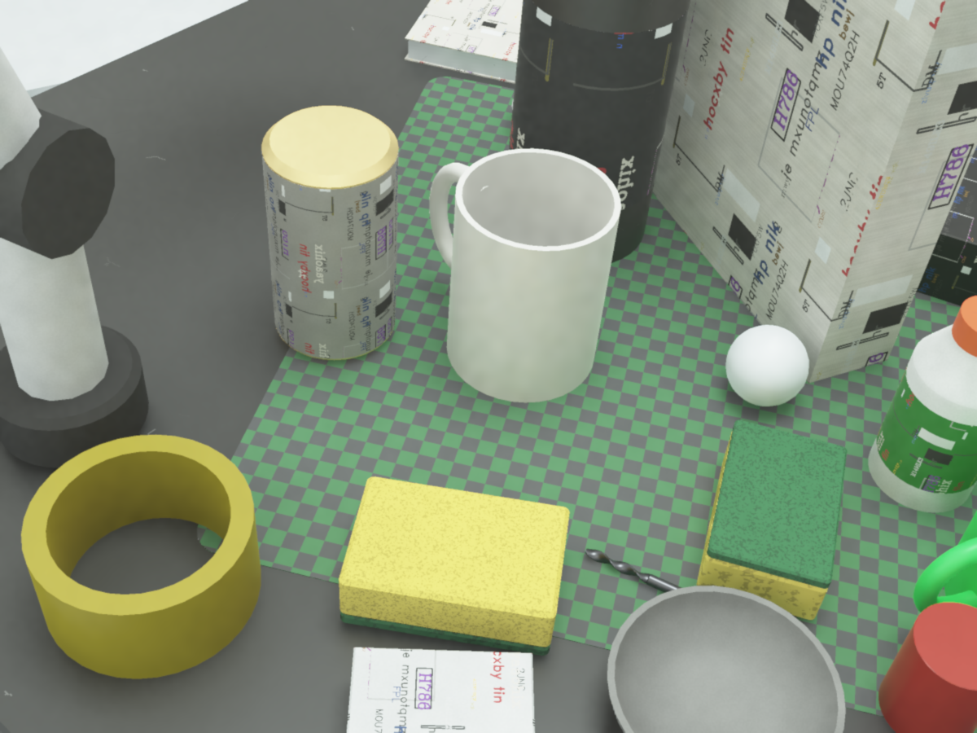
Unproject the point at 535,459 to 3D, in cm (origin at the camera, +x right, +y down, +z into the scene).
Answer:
(2.4, 4.7, 62.4)

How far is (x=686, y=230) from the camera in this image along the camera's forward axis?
29.86 inches

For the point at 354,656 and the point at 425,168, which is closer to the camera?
the point at 354,656

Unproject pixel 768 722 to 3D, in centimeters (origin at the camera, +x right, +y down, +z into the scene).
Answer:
(11.9, 15.1, 52.4)

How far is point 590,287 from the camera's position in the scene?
60.9cm

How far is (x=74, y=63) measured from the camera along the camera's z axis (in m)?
1.63

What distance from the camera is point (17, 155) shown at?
485 mm

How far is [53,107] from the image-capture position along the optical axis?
2.666 feet

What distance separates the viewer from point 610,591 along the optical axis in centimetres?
57.1

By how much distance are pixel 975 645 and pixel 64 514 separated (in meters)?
0.39

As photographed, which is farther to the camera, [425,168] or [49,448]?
[425,168]

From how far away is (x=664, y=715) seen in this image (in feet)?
1.72

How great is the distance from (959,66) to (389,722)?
1.220ft

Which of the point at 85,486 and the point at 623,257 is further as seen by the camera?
the point at 623,257

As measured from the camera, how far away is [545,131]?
676 millimetres

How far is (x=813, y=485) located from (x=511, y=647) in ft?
0.54

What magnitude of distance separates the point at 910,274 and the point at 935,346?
0.08 meters
